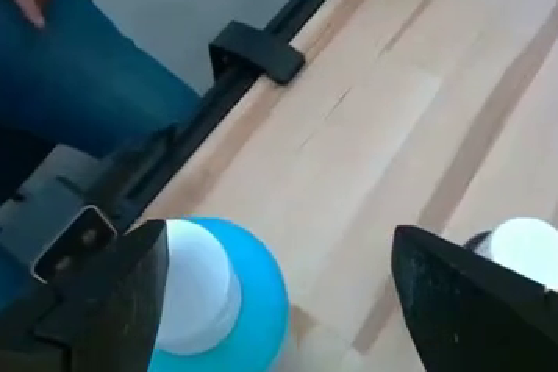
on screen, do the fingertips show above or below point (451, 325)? Above.
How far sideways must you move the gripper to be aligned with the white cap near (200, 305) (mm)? Left 19 mm.
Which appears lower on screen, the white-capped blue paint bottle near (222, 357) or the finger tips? The white-capped blue paint bottle near (222, 357).
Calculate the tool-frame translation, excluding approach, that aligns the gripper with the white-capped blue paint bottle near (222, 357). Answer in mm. Left 14 mm / down 38 mm.
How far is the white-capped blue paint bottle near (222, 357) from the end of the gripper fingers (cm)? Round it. About 4 cm.
